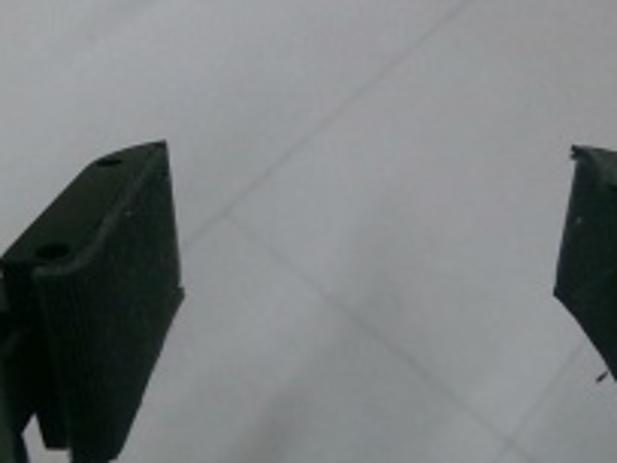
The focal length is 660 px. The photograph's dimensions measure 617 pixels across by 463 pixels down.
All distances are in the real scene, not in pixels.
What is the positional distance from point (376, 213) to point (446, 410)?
56 millimetres

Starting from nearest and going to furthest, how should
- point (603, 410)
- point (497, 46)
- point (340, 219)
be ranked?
point (603, 410) → point (340, 219) → point (497, 46)

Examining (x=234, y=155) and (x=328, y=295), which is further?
(x=234, y=155)

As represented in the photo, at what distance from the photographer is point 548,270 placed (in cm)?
16.7

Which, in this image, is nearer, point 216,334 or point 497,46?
point 216,334

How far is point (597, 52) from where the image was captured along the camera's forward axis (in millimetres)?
205

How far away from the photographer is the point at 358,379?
0.152 meters

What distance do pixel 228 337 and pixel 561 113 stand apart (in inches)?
4.66

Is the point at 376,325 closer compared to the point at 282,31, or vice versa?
the point at 376,325

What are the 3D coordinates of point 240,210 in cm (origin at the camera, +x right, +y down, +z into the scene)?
(-1.8, -0.6, 17.8)

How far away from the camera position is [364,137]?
190 millimetres

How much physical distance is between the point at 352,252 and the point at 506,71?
0.268ft

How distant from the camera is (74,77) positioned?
20.4cm

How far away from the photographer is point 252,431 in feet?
0.479

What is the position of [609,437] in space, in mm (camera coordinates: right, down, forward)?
(68, 46, 144)

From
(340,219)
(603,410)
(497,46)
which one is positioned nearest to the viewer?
(603,410)

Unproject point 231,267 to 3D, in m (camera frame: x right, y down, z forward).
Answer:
(-0.020, 0.009, 0.168)

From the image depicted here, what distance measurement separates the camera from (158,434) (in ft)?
0.480

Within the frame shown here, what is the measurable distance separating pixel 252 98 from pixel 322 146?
28 mm

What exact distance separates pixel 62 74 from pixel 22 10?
0.113ft

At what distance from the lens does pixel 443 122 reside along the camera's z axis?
19.3 cm

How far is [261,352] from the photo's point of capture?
15.6 cm
